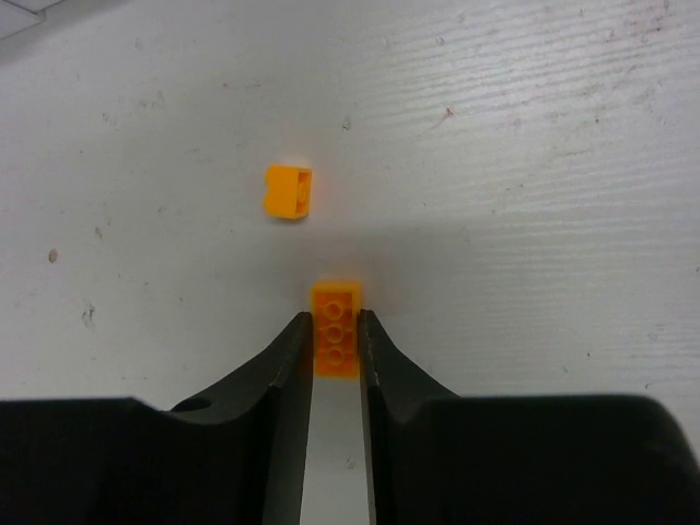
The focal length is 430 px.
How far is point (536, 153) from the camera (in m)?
0.13
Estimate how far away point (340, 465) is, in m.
0.17
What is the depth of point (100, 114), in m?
0.16
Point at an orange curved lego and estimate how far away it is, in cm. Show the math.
Position in the image: (336, 300)
Edges: (335, 281), (335, 376)
Apparent size = 376 - 281 = 95 px
Actual size ≈ 3.3 cm
Depth = focal length × actual size / apparent size = 430 × 3.3 / 95 = 14.9 cm
